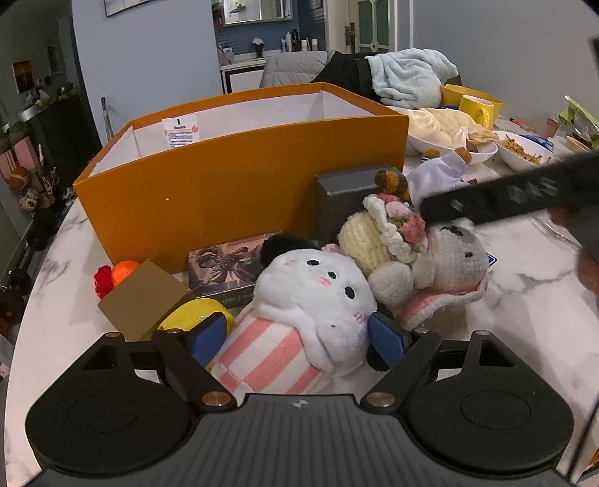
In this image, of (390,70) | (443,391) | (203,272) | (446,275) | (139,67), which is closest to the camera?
(443,391)

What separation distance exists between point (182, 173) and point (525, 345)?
285mm

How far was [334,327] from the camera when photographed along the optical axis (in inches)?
5.05

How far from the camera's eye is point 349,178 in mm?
198

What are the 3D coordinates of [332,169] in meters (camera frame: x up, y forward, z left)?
(0.064, 0.210, -0.024)

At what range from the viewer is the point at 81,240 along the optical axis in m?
0.283

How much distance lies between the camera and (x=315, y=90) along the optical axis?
346 mm

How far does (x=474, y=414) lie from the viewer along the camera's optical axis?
0.047 m

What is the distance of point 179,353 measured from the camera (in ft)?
0.261

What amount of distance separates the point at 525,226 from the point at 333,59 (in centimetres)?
80.1

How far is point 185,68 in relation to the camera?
124.9 cm

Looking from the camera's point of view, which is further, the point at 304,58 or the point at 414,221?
the point at 304,58

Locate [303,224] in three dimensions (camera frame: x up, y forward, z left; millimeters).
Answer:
(23, 236, -3)

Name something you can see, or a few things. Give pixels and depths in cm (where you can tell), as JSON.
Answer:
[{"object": "marble tabletop", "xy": [524, 300], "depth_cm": 18.4}, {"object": "pink-striped wrap", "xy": [300, 322]}, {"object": "open orange cardboard box", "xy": [232, 187], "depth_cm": 19.7}]

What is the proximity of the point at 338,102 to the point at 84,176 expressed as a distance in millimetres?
294

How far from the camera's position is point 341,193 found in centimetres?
18.3

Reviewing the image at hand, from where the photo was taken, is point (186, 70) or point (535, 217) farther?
point (186, 70)

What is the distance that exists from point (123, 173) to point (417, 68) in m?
0.748
